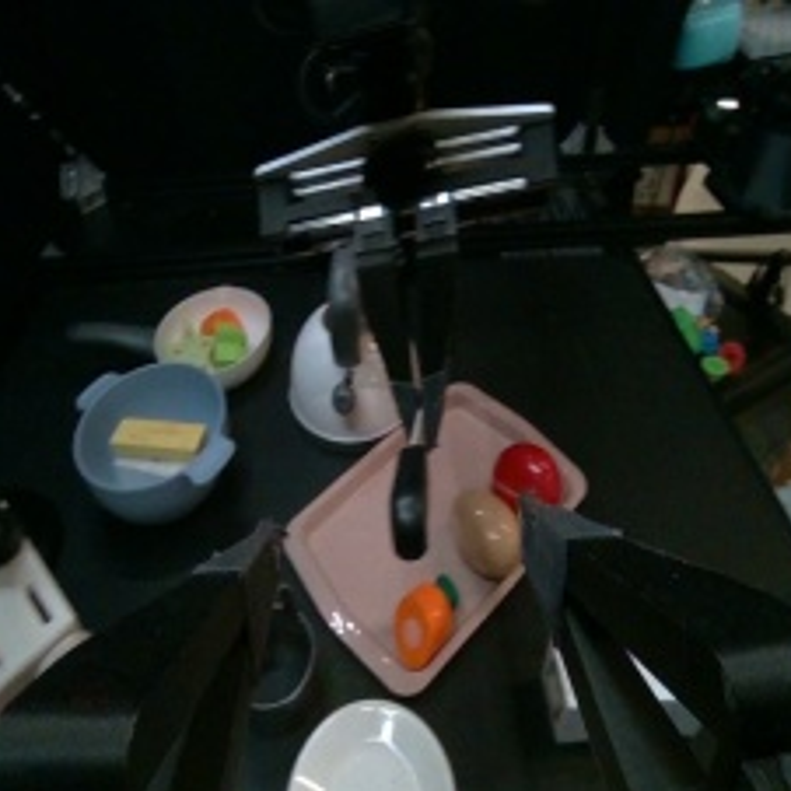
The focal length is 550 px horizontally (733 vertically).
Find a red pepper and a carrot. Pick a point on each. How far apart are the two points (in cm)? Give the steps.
Red pepper: pixel (533, 474), depth ≈ 40.2 cm
Carrot: pixel (428, 624), depth ≈ 35.0 cm
Offset across the image ≈ 10.7 cm
Depth offset = 40.2 - 35.0 = 5.2 cm
Distance = √(offset across the image² + depth offset²) = √(10.7² + 5.2²) = 11.9 cm
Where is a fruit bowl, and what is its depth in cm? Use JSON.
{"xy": [215, 334], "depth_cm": 52.1}
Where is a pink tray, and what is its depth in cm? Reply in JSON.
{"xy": [348, 561], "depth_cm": 40.9}
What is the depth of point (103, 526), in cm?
43.3
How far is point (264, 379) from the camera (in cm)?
52.5
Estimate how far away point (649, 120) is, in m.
0.738
